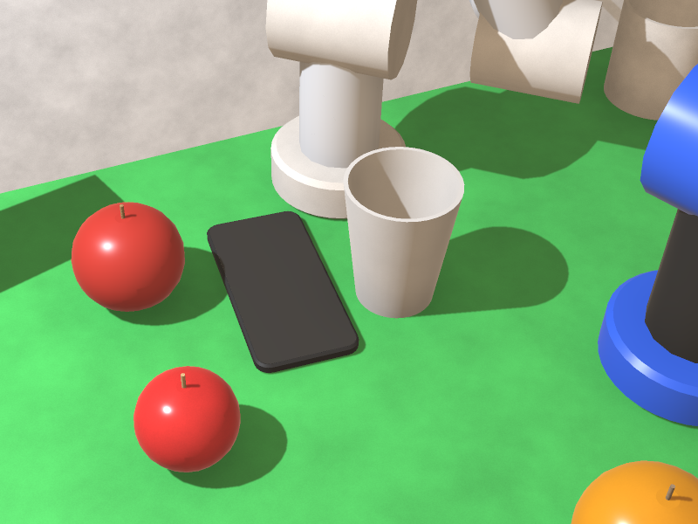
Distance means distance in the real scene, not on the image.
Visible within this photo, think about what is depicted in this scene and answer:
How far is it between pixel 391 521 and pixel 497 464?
0.258 ft

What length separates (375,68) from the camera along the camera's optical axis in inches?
28.33

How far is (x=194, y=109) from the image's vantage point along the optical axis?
46.48 inches

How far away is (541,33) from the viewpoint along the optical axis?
791mm

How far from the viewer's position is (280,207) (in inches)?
32.00

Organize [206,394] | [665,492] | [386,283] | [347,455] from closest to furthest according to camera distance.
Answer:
1. [665,492]
2. [206,394]
3. [347,455]
4. [386,283]

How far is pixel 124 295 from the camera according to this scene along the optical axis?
27.01 inches

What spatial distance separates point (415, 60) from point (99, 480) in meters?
0.790

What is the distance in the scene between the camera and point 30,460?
0.629 metres

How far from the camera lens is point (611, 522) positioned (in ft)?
1.745

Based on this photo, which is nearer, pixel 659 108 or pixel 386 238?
pixel 386 238

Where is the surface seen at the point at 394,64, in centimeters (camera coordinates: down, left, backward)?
(-13.8, -3.2, -73.5)

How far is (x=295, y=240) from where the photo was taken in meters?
0.772

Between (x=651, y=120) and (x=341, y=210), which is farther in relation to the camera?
(x=651, y=120)

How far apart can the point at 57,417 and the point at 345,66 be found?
304mm

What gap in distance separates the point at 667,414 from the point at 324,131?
1.025 ft

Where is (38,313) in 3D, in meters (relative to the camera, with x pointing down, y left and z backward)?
(0.036, 0.212, -0.719)
